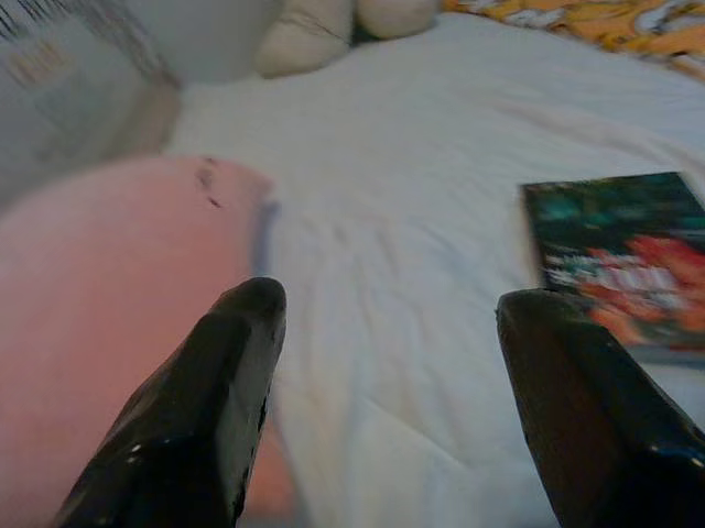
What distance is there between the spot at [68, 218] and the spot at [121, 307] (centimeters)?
~12.6cm
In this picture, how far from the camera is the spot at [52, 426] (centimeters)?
~20.9cm
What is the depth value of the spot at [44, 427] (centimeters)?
~20.9cm
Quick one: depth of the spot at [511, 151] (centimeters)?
~52.3cm
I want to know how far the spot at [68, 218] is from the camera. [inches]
~13.4in
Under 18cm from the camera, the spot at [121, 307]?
no
